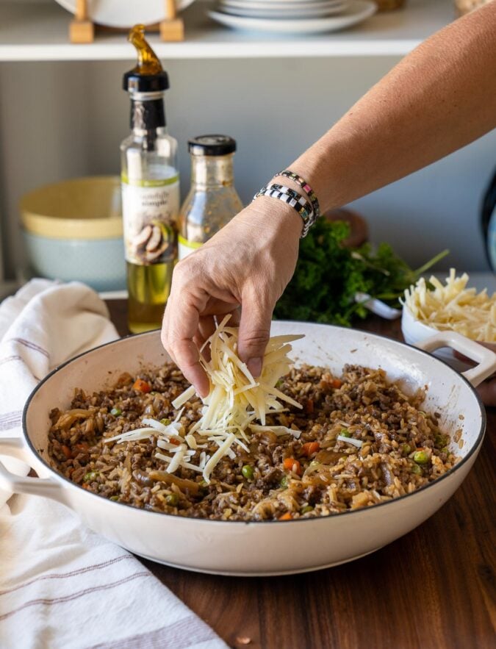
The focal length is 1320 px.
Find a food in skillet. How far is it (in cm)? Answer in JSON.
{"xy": [249, 438], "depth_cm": 91.1}
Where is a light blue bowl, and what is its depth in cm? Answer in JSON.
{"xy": [78, 260], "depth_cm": 123.1}
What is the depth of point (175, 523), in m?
0.78
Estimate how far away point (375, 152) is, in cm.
95.1
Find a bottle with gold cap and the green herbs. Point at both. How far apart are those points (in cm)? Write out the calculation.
Bottle with gold cap: at (149, 190), depth ≈ 107.4 cm
Green herbs: at (343, 277), depth ≈ 113.6 cm
Gap in the image plane ≈ 17.6 cm
Depth gap = 113.6 − 107.4 = 6.2 cm
Straight-line distance = √(gap in the image plane² + depth gap²) = √(17.6² + 6.2²) = 18.7 cm
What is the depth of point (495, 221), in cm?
126.3
